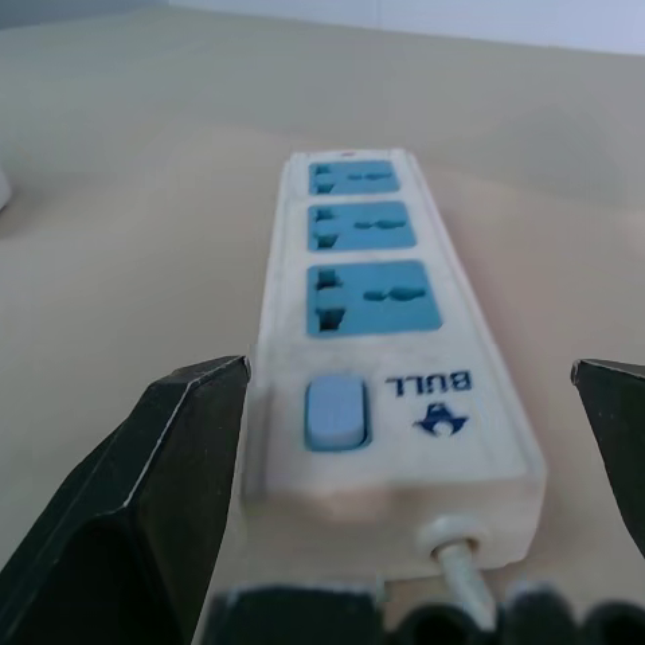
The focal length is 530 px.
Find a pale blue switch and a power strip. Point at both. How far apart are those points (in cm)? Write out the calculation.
Pale blue switch: pixel (336, 399), depth ≈ 10.8 cm
Power strip: pixel (393, 450), depth ≈ 10.0 cm
Difference across the image ≈ 1.4 cm
Depth difference = 10.8 − 10.0 = 0.8 cm
Total distance = √(difference across the image² + depth difference²) = √(1.4² + 0.8²) = 1.6 cm
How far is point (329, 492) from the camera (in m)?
0.094
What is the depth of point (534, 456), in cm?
10.1
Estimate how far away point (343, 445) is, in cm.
10.1
